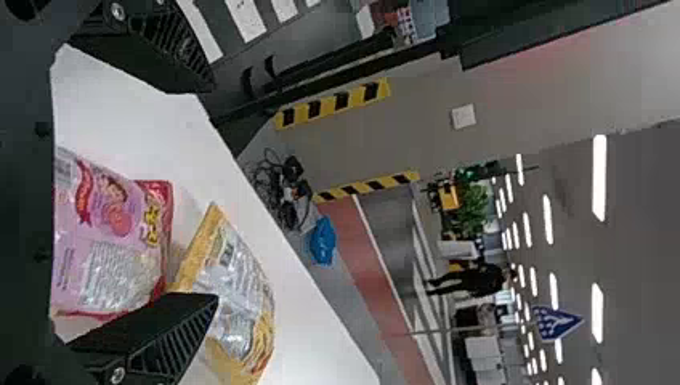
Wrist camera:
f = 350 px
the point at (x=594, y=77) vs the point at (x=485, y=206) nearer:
The point at (x=594, y=77)
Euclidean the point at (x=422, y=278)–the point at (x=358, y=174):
14.9 feet
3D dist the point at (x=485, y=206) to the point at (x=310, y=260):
32.4 feet
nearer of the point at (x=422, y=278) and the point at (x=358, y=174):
The point at (x=358, y=174)
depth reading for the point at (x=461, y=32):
3.8 feet
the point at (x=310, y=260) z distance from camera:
7.8 feet
